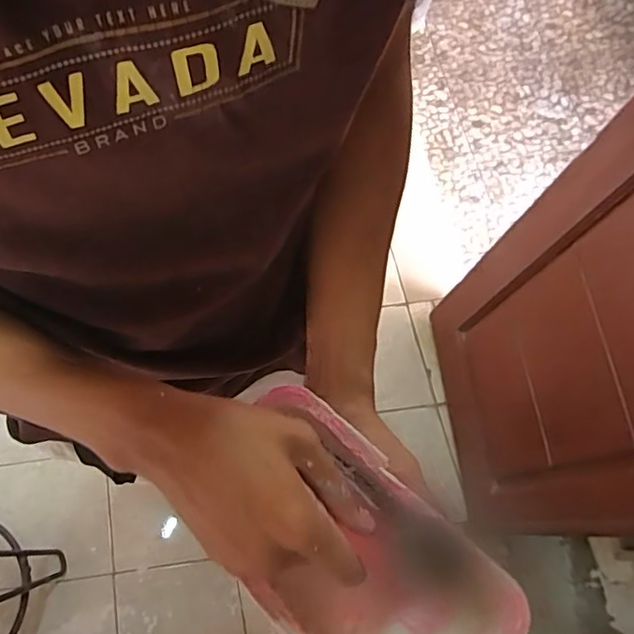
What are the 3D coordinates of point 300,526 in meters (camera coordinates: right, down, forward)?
(-0.012, 0.099, 0.261)

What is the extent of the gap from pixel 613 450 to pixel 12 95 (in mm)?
1019

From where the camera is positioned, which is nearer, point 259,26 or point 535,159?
point 259,26

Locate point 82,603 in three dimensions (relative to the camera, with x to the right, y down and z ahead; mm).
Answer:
(-573, 694, 1220)

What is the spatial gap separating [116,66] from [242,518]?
207 millimetres

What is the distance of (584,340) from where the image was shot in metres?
1.034

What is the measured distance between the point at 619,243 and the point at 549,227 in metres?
0.153

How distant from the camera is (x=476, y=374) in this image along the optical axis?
1.366m

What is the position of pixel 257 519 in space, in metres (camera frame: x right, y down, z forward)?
(-0.032, 0.097, 0.261)

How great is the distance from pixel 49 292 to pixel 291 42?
0.607 feet

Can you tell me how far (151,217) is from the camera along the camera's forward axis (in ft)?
0.891

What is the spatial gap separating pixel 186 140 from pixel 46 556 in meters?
1.346

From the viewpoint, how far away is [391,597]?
371 mm

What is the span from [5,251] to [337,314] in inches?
9.38

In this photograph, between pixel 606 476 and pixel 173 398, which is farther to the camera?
pixel 606 476

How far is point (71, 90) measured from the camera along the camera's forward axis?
0.193 meters

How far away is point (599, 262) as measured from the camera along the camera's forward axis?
98.6cm

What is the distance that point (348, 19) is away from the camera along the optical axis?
0.238 metres

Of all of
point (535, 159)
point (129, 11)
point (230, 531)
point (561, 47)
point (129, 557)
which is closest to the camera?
point (129, 11)

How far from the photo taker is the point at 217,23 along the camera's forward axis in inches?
7.81

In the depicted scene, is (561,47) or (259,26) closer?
(259,26)

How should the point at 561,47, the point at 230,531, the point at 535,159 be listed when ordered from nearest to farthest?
the point at 230,531 < the point at 535,159 < the point at 561,47

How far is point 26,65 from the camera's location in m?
0.178
